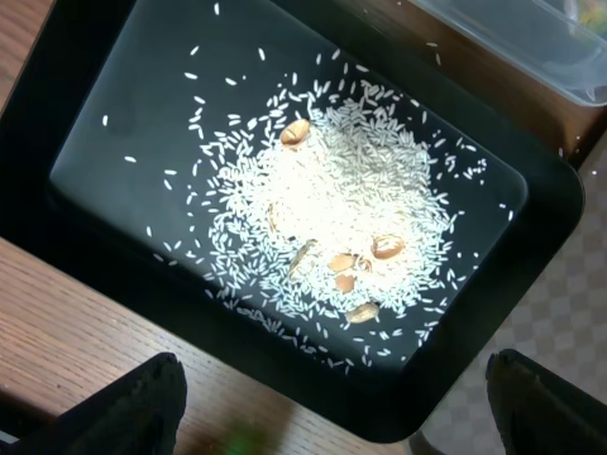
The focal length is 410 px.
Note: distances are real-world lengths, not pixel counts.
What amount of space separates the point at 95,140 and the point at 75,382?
160mm

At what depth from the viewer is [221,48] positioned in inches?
9.02

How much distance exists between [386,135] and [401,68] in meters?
0.039

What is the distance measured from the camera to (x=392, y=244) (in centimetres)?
24.2

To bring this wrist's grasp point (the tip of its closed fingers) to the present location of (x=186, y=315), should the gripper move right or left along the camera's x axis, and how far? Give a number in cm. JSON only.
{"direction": "left", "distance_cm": 7.3}

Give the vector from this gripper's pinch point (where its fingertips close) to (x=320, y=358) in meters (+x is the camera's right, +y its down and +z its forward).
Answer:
(0.005, 0.050, 0.169)

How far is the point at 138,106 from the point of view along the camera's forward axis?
23.9cm

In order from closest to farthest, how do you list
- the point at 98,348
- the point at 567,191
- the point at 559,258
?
the point at 567,191 → the point at 559,258 → the point at 98,348

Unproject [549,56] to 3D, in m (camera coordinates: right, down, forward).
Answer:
(0.133, -0.093, 0.211)

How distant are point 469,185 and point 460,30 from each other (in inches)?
3.36

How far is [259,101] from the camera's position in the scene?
0.765ft

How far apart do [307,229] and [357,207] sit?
32 mm

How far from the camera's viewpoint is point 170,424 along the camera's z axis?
0.090 m

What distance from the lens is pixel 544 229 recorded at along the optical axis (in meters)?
0.219

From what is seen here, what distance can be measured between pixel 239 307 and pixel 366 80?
156mm

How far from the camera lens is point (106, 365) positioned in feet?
0.913

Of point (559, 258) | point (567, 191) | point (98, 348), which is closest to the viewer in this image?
point (567, 191)

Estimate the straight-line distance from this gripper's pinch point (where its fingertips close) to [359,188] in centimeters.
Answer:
15.5

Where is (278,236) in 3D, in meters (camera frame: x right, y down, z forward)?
(-0.014, 0.006, 0.248)

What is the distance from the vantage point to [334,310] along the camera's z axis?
0.257 m

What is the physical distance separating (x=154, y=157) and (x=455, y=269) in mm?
192

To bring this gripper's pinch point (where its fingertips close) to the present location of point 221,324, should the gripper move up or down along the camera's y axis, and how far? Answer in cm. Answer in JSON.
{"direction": "down", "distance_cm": 2.5}

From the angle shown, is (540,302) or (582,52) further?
(540,302)

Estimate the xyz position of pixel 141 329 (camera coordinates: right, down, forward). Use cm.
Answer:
(-10.4, 6.6, 27.2)

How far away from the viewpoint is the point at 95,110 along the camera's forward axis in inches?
9.48

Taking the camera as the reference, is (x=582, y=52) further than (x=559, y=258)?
No

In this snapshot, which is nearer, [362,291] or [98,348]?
[362,291]
